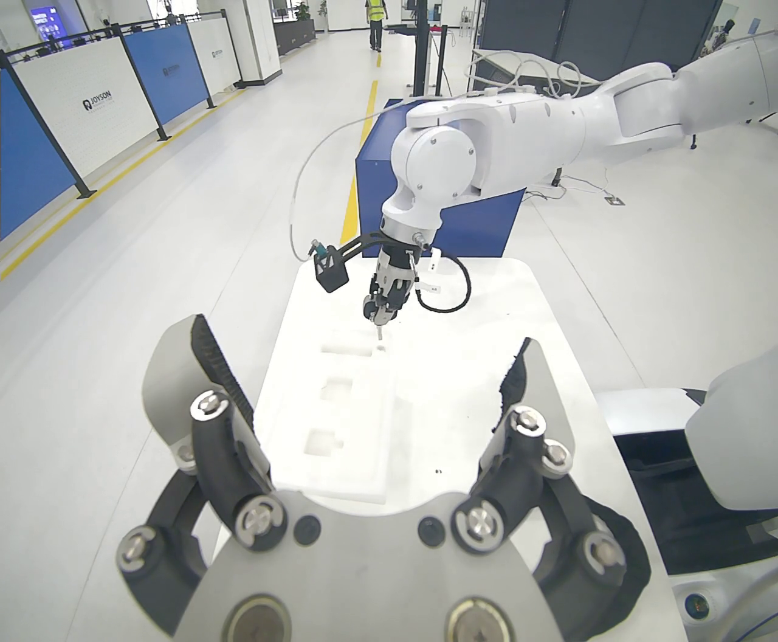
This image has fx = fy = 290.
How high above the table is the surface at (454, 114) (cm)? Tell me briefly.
Its height is 39.3 centimeters.

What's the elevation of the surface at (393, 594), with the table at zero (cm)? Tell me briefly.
Its height is 40.1 centimeters.

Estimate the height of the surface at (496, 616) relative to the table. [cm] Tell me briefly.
It's 40.2 centimeters up.

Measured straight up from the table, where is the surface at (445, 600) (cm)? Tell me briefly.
Its height is 40.2 centimeters.

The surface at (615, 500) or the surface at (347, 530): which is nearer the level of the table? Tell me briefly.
It's the surface at (615, 500).

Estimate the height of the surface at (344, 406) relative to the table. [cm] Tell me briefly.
It's 2.8 centimeters up.

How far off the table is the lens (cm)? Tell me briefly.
The camera is at 46.7 centimeters.

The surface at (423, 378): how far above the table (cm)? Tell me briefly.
Its height is 0.0 centimeters.

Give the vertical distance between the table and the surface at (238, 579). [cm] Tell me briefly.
It's 40.0 centimeters up.

